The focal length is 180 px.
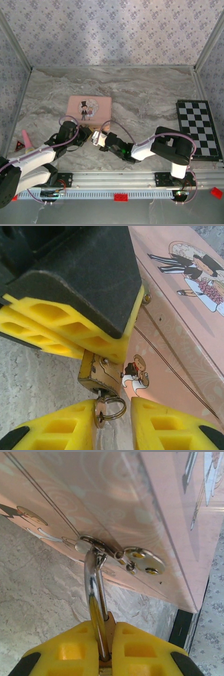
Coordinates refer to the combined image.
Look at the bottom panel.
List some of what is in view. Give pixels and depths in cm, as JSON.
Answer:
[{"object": "pink box", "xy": [137, 498], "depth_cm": 4.0}, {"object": "brass padlock", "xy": [110, 627], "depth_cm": 8.2}, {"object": "clasp", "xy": [144, 560], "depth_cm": 7.0}]

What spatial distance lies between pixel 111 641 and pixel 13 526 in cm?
7.9

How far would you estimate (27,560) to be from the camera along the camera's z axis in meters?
0.109

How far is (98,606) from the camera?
0.068 m

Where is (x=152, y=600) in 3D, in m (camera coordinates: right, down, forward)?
(0.070, 0.064, 0.326)

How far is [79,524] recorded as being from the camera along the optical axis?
0.064 m

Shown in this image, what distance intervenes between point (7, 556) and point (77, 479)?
0.257ft

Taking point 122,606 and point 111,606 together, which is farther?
point 122,606

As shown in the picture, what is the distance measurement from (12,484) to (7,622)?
0.086 m

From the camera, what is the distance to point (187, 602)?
121 millimetres

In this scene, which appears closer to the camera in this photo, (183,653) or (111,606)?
(183,653)

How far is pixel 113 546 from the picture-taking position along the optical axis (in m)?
0.071

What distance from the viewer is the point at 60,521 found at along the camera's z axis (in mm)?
69

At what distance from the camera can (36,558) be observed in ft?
0.374

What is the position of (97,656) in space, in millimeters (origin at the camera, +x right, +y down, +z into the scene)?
(-5, 31, 61)

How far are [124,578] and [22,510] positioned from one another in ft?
0.229

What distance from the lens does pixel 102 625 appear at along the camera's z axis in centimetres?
7.1

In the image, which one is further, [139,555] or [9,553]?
[9,553]
